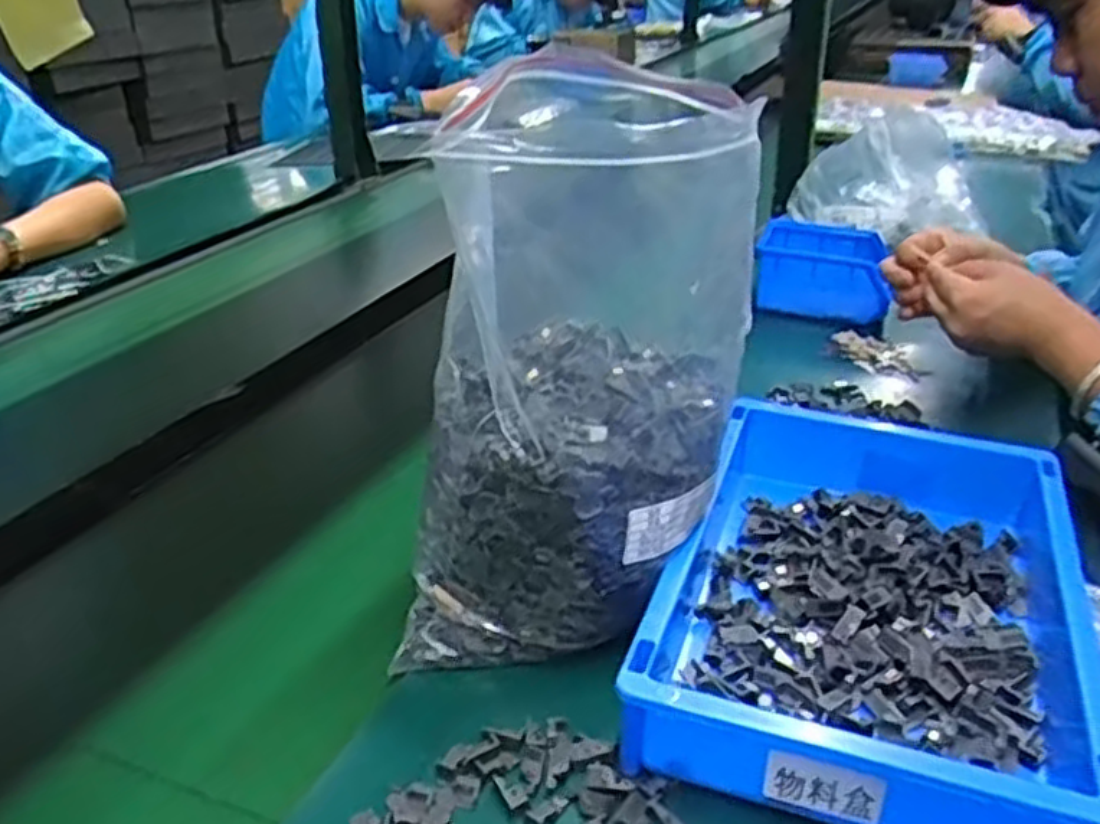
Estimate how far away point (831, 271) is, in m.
0.962
